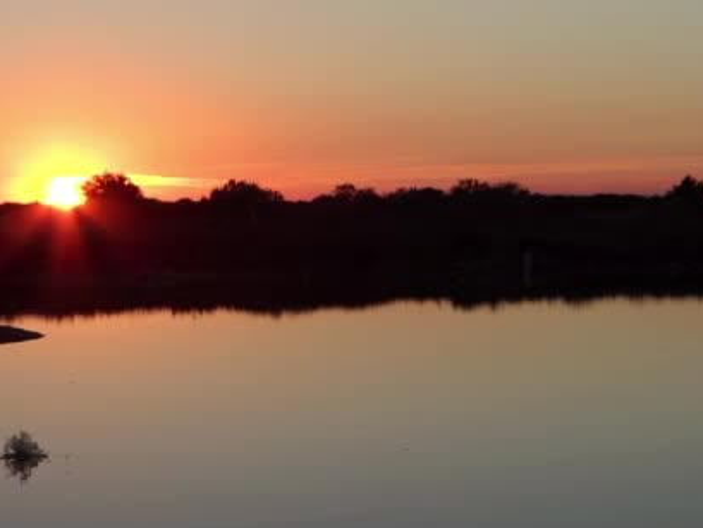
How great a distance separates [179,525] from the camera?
13.8 meters

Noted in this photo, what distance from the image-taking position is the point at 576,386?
76.1 feet

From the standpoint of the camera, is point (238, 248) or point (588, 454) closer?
point (588, 454)

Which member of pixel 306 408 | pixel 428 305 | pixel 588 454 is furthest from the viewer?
pixel 428 305

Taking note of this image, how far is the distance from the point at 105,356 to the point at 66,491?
14154 mm

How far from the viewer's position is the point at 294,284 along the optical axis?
187ft

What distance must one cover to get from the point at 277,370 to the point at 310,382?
6.59 ft

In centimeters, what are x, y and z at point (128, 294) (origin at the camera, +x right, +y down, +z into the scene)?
(-824, 114, 5161)

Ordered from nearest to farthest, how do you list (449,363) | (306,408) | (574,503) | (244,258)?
(574,503) < (306,408) < (449,363) < (244,258)

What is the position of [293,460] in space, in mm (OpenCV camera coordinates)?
(-706, 2366, 16926)

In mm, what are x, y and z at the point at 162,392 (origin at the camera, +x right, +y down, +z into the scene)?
(-3150, 2148, 23321)

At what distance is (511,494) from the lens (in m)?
14.9

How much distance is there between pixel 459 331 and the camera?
33707 millimetres

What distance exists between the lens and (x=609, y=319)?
36.7 m

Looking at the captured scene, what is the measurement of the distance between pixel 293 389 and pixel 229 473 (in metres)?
7.14

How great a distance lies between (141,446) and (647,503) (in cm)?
682

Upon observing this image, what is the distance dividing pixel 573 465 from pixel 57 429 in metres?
7.44

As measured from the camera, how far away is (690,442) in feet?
58.5

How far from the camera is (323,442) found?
59.1 ft

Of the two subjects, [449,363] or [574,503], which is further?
[449,363]

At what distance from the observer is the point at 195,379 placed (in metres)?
25.2

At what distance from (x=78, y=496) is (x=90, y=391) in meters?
8.71

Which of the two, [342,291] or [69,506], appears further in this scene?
[342,291]
